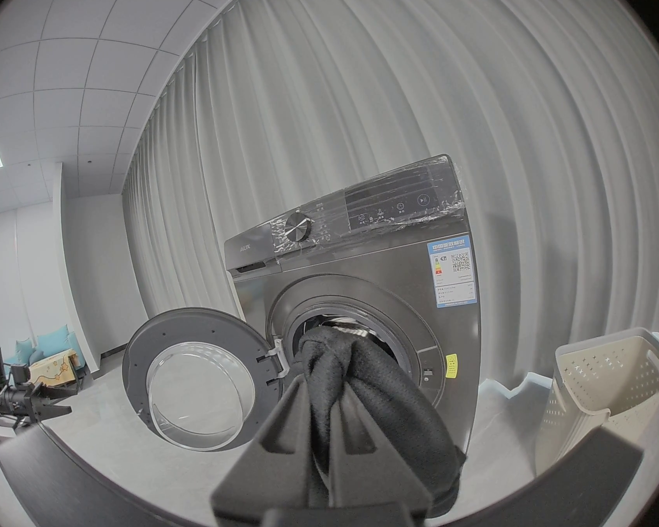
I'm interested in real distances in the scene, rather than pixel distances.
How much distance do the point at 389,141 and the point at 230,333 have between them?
0.868 metres

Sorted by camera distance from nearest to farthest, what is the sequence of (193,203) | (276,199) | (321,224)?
(321,224) < (276,199) < (193,203)

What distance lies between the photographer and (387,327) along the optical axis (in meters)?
0.384

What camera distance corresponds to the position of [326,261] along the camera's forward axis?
1.331 feet

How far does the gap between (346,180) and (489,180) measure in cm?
56.0

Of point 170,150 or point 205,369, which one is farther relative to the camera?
point 170,150

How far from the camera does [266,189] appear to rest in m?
1.002

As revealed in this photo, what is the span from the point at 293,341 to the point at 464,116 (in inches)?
36.85

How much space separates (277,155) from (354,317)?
0.894 metres

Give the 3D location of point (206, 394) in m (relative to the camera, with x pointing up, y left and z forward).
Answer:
(-0.344, 0.317, 0.409)

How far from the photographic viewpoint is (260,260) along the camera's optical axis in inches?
19.02

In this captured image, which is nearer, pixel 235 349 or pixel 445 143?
pixel 235 349

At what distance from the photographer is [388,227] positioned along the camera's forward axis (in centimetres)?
32.9

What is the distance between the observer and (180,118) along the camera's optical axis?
1.252 meters

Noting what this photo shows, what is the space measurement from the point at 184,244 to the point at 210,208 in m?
0.584

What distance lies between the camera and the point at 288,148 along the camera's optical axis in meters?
0.904

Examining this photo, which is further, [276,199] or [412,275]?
[276,199]

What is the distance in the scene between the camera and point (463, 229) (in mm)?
283

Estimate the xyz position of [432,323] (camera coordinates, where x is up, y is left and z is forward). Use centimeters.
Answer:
(-10.5, -18.5, 33.3)

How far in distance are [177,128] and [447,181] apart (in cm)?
212.2

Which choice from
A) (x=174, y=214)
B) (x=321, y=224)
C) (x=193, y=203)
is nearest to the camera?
(x=321, y=224)

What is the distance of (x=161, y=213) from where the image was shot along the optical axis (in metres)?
1.650

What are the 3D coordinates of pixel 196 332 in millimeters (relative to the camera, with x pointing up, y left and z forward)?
(-178, 340, 436)
